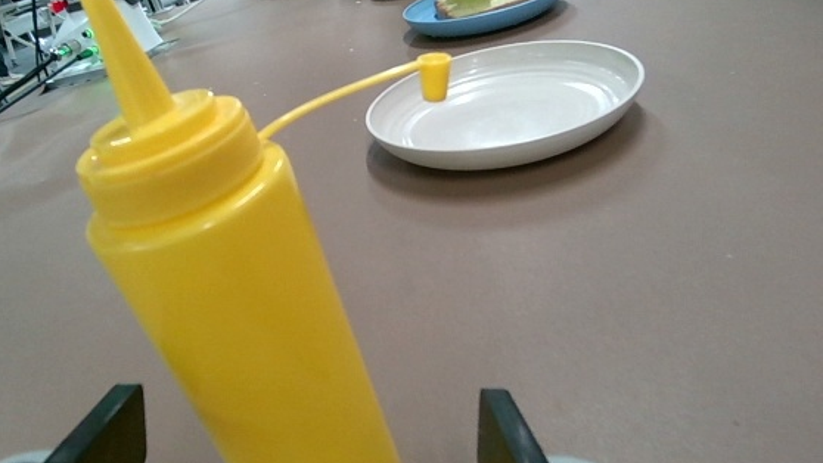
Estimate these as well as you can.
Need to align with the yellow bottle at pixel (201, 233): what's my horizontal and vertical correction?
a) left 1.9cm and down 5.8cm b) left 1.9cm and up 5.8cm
b
